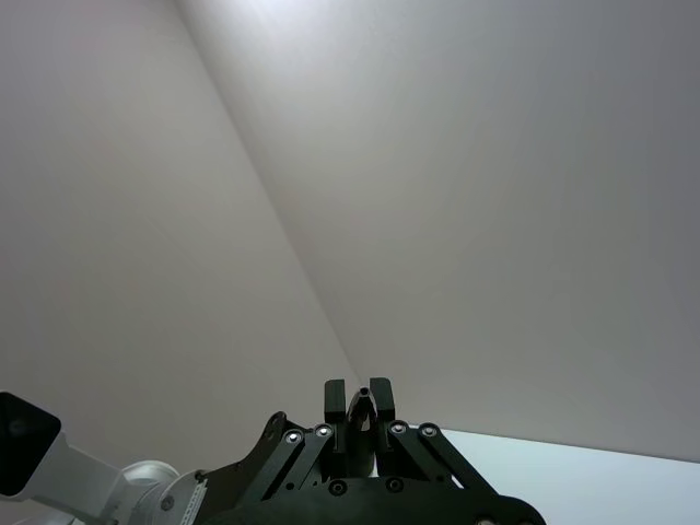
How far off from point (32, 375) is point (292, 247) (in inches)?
20.01

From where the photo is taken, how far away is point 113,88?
73.1 centimetres

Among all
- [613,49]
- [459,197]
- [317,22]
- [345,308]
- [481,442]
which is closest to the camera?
[613,49]

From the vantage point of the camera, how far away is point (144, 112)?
76.1cm

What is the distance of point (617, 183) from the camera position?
407 mm

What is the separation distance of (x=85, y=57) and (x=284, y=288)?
532 millimetres

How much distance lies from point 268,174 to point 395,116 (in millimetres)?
441

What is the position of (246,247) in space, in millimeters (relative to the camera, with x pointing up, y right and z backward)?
(30, -200, -853)

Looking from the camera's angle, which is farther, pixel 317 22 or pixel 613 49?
pixel 317 22

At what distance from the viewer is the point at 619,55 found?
36.5 cm

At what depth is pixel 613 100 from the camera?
382mm

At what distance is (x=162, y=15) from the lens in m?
0.818

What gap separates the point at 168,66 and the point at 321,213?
399 mm

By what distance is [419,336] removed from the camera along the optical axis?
756 mm

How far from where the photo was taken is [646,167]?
38.2 cm

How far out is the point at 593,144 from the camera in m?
0.410

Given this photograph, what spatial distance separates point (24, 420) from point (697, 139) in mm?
504

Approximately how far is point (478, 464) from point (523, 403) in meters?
0.115

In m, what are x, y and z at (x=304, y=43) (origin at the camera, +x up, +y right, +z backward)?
(0.342, -0.067, -0.666)

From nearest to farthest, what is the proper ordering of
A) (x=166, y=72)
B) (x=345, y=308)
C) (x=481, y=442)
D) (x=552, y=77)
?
(x=552, y=77)
(x=481, y=442)
(x=166, y=72)
(x=345, y=308)

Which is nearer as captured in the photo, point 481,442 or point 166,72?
point 481,442

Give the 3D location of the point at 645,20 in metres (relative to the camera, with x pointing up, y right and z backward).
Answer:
(0.195, 0.239, -0.342)
